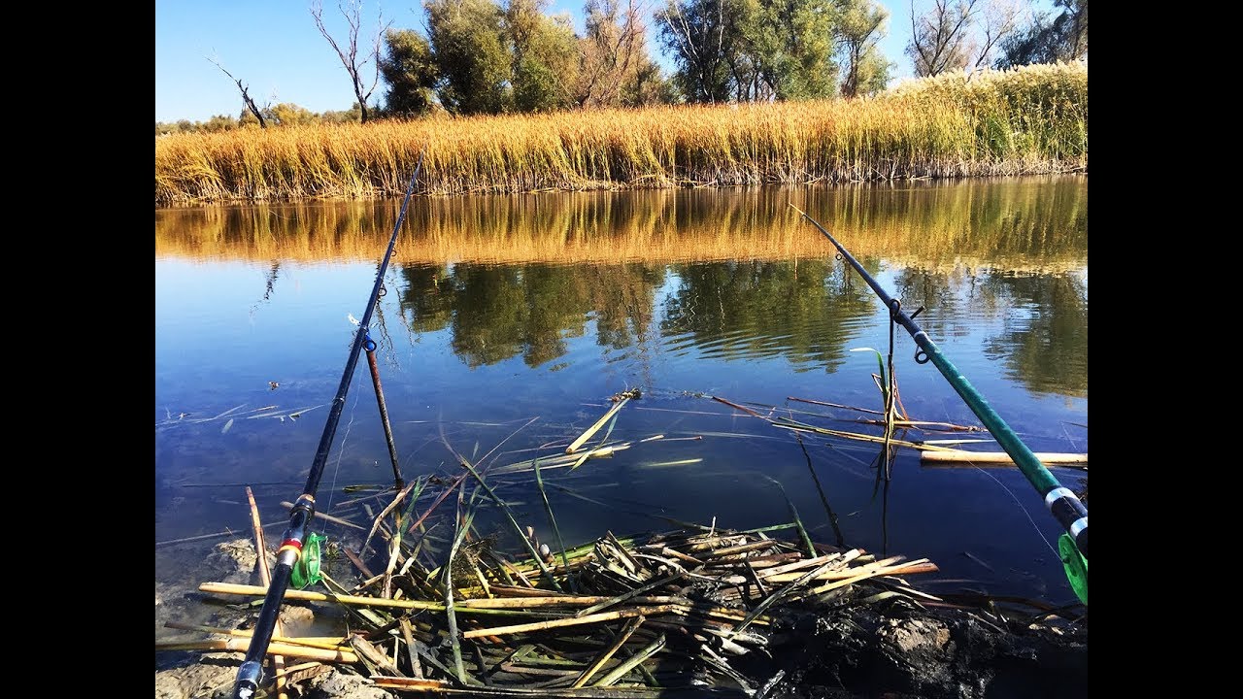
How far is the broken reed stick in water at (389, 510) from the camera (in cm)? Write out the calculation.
Endpoints: (415, 480), (363, 544)
Physical size ≈ 33.2 cm
Size in pixels = √((415 − 363)² + (544 − 480)²) = 82 px
Focal length ≈ 710 px
Depth = focal length × physical size ÷ size in pixels = 710 × 33.2 ÷ 82 = 287.5 cm
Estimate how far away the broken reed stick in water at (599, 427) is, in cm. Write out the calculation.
Endpoints: (566, 454), (626, 398)
Physical size ≈ 41.4 cm
Size in pixels = √((626 − 566)² + (454 − 398)²) = 82 px
Depth = focal length × physical size ÷ size in pixels = 710 × 41.4 ÷ 82 = 358.5 cm
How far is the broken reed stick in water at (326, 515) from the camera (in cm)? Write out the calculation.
Endpoints: (279, 503), (364, 530)
Physical size ≈ 35.7 cm
Size in pixels = √((364 − 279)² + (530 − 503)²) = 89 px
Depth = focal length × physical size ÷ size in pixels = 710 × 35.7 ÷ 89 = 284.8 cm
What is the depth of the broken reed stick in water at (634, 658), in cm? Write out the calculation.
Endpoints: (598, 687), (665, 637)
Physical size ≈ 22.6 cm
Size in pixels = √((665 − 598)² + (687 − 637)²) = 84 px
Depth = focal length × physical size ÷ size in pixels = 710 × 22.6 ÷ 84 = 191.0 cm
